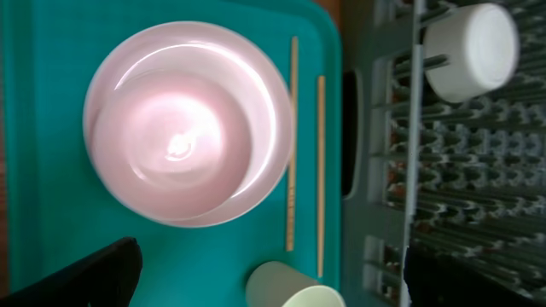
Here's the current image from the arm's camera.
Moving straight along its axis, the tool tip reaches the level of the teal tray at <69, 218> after 11.1 cm.
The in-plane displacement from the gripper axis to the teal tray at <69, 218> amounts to 17.0 cm to the left and 7.7 cm down.
